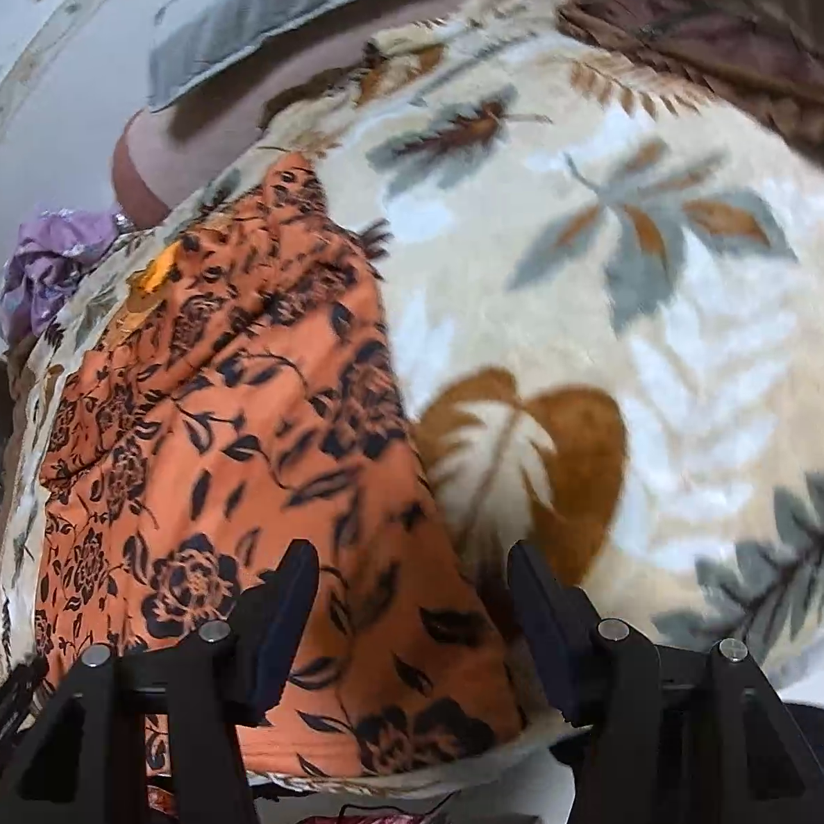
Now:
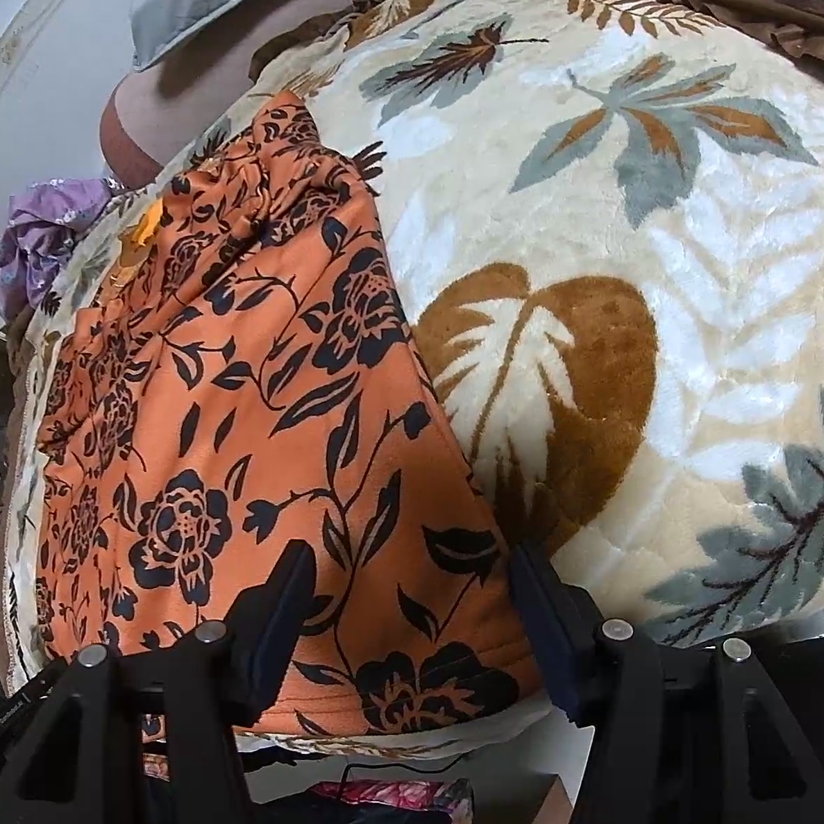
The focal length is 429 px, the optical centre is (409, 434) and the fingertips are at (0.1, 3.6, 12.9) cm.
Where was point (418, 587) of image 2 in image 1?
[412, 653]
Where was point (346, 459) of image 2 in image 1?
[350, 542]
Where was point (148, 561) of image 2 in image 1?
[160, 614]
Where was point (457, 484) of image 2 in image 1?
[448, 572]
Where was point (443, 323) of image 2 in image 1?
[441, 422]
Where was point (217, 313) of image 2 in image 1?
[228, 385]
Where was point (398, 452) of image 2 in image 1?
[396, 541]
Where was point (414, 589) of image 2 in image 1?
[409, 654]
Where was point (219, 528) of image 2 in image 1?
[230, 591]
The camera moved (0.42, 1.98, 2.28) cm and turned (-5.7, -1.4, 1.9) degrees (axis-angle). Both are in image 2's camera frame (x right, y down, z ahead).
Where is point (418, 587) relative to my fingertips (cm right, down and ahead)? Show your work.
Match in image 1: (412, 653)
Lens distortion: too large to triangulate
Estimated depth ≈ 13.7 cm
Right of the camera ≈ 0.3 cm
Down from the camera ≈ 5.1 cm
From the fingertips = (right, down, depth) - fingertips = (0.3, 5.1, 13.7) - (0.1, 3.6, 12.9) = (0.2, 1.5, 0.8) cm
If I closed now, would that point be between the fingertips? maybe
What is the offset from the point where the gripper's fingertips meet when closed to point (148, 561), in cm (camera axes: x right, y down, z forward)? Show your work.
Match in image 1: (160, 614)
Lens distortion: too large to triangulate
Estimated depth ≈ 19.3 cm
Right of the camera ≈ -14.1 cm
Down from the camera ≈ 6.9 cm
From the fingertips = (right, down, depth) - fingertips = (-14.1, 6.9, 19.3) - (0.1, 3.6, 12.9) = (-14.2, 3.3, 6.4) cm
If I closed now, would that point be between the fingertips? no
